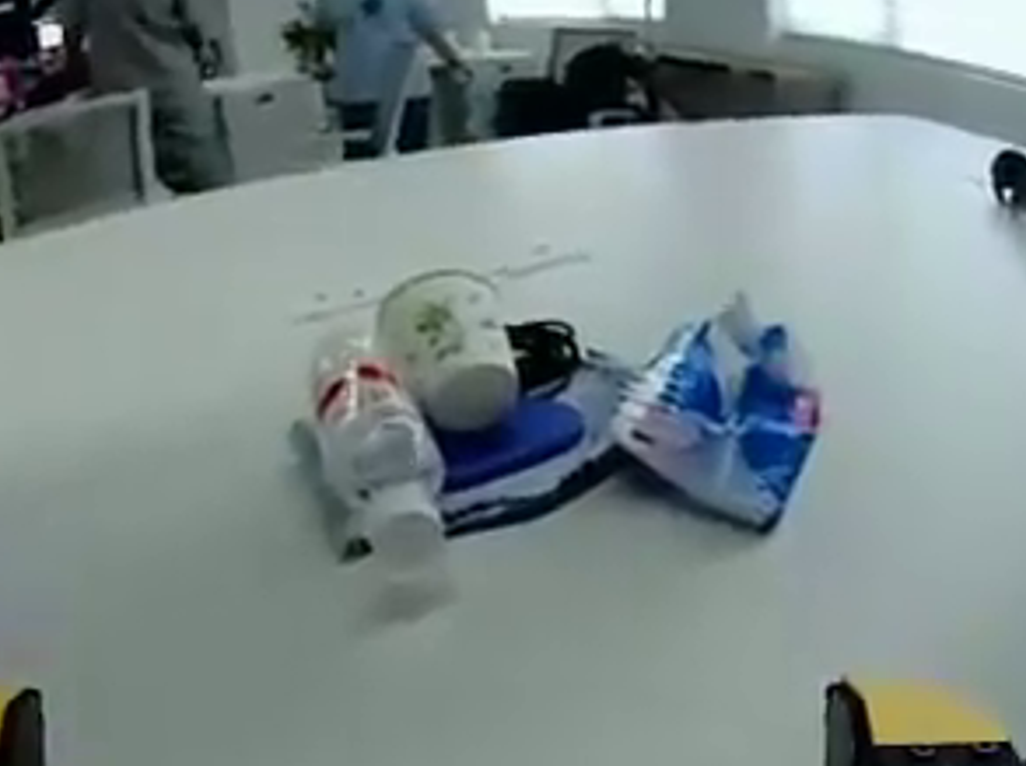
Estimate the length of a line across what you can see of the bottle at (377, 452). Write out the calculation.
True size ≈ 5.6 cm
Endpoints: (326, 482), (426, 425)
Size in pixels = √((426 − 326)² + (482 − 425)²) = 115 px
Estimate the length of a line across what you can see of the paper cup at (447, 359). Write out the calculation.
True size ≈ 9.9 cm
Endpoints: (426, 273), (466, 432)
Size in pixels = √((466 − 426)² + (432 − 273)²) = 164 px
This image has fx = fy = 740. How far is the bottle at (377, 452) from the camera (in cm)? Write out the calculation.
Distance from the camera = focal length × true size / size in pixels = 740 × 5.6 / 115 = 36.0 cm
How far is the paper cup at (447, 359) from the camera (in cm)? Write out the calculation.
Distance from the camera = focal length × true size / size in pixels = 740 × 9.9 / 164 = 44.7 cm
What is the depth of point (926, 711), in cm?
8.5
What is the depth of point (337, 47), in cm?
300.7
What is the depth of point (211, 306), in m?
0.674
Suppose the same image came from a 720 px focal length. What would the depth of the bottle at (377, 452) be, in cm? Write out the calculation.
Distance from the camera = focal length × true size / size in pixels = 720 × 5.6 / 115 = 35.1 cm
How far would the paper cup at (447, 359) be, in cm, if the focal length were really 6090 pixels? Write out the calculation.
Distance from the camera = focal length × true size / size in pixels = 6090 × 9.9 / 164 = 367.6 cm
